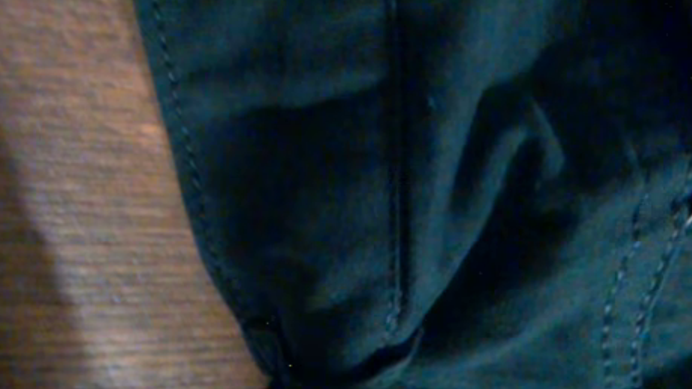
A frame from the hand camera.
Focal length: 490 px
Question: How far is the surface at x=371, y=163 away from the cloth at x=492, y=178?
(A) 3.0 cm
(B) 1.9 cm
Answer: (A) 3.0 cm

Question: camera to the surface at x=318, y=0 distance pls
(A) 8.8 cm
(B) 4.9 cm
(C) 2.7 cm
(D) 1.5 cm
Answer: (A) 8.8 cm

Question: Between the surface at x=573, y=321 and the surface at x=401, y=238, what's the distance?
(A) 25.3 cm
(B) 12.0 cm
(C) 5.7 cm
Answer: (C) 5.7 cm

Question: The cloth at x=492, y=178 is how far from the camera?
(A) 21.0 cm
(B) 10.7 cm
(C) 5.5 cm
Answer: (B) 10.7 cm

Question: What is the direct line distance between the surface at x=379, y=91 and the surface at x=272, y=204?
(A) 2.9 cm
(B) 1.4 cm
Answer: (A) 2.9 cm

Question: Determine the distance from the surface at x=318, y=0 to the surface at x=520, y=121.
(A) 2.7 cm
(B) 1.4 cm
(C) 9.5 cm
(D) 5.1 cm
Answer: (D) 5.1 cm

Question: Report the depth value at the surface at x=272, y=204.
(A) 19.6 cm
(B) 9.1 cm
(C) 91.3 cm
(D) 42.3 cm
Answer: (B) 9.1 cm

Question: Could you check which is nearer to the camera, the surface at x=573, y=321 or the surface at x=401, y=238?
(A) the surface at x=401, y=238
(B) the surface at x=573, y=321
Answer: (A) the surface at x=401, y=238

